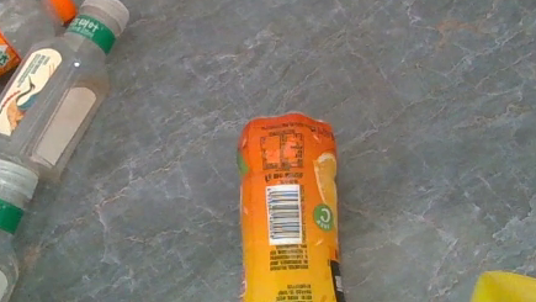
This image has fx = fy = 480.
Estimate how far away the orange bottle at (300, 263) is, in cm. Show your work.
Real size ≈ 5.2 cm
Edges: (243, 263), (338, 263)
Size in the image = 338 − 243 = 95 px
Depth = focal length × real size ÷ size in the image = 480 × 5.2 ÷ 95 = 26.3 cm
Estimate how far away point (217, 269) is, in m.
0.322
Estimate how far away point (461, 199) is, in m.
0.305
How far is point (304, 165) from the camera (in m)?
0.279
